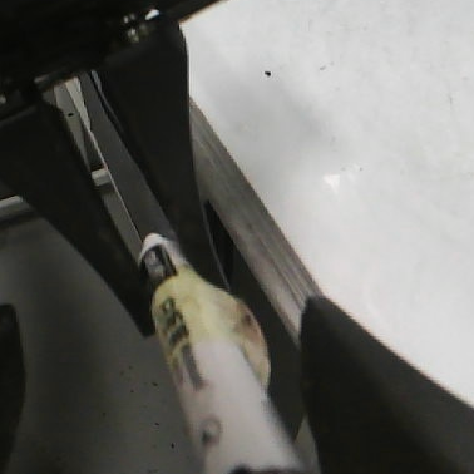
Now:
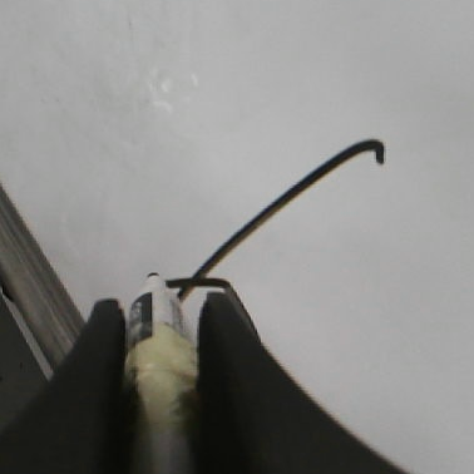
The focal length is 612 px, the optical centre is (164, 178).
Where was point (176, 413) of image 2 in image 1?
moved
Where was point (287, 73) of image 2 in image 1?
out of view
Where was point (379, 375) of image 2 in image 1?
out of view
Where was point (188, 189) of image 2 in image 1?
out of view
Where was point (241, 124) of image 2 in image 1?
out of view
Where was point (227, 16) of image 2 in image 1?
out of view
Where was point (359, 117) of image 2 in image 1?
out of view
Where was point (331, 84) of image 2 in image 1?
out of view
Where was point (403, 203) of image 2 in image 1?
out of view
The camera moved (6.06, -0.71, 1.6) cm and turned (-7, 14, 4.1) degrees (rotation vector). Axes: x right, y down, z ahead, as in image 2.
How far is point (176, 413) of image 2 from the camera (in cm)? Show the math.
Match in image 1: it moved, so can't triangulate
Estimated depth ≈ 8.6 cm
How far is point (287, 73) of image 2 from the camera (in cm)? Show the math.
Match in image 1: out of view, so can't triangulate
Estimated depth ≈ 20.8 cm
